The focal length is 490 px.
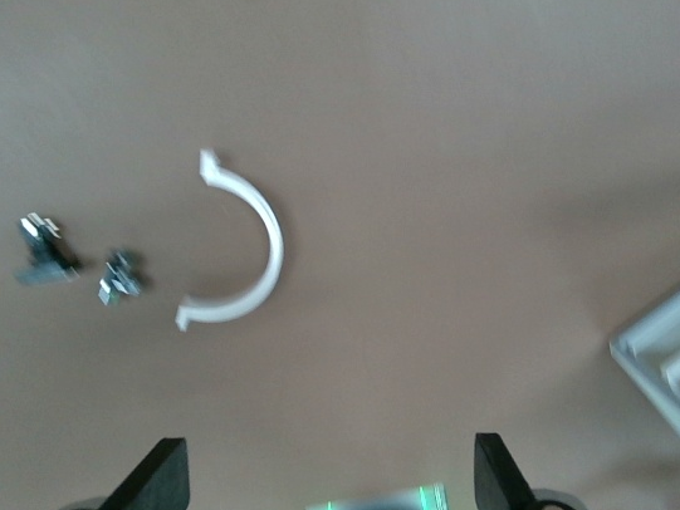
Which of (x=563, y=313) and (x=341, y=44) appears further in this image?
(x=563, y=313)

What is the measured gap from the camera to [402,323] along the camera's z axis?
0.567m

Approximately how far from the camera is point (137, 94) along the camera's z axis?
0.484 metres

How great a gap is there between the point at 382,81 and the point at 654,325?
0.417m

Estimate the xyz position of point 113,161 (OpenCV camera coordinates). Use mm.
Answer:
(-228, -95, 504)

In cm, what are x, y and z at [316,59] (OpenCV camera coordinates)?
(-2.2, -18.8, 47.3)

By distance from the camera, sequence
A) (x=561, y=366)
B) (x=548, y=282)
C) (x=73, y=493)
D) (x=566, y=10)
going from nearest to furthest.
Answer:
1. (x=566, y=10)
2. (x=548, y=282)
3. (x=561, y=366)
4. (x=73, y=493)

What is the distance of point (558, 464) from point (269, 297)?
453mm

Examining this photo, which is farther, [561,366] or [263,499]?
[263,499]

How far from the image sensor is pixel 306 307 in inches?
22.03

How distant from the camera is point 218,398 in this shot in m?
0.599

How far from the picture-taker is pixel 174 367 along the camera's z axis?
584mm

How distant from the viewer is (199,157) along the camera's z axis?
1.652ft

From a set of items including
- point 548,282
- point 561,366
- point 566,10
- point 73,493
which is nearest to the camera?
point 566,10

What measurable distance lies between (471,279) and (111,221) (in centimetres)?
39.7

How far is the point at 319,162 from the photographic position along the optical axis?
1.658ft

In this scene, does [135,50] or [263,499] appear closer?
[135,50]

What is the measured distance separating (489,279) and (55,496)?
2.049 feet

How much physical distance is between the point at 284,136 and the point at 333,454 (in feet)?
1.328

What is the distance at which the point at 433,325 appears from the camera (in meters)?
0.569

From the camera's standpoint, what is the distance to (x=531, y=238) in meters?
0.532

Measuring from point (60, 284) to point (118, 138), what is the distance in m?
0.179

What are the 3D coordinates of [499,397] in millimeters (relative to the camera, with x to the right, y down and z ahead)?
(202, 181, 603)
